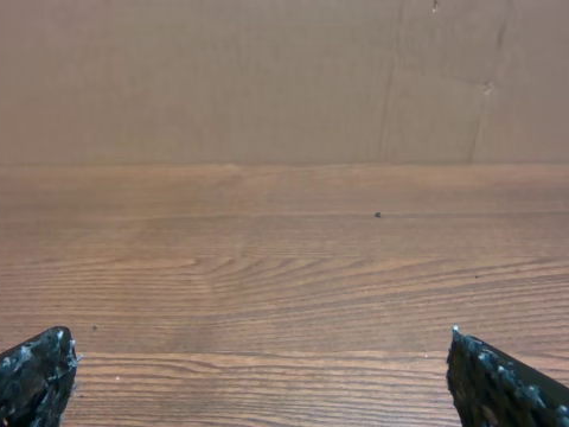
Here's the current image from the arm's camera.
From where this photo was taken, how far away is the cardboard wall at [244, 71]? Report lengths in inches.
about 22 inches
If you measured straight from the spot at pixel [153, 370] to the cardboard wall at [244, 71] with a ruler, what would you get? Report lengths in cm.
about 43 centimeters
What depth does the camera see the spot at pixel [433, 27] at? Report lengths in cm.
about 54 centimeters
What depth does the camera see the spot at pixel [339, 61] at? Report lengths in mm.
about 557 millimeters
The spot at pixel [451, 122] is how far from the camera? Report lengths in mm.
about 603 millimeters
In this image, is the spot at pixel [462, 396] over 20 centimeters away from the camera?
nope
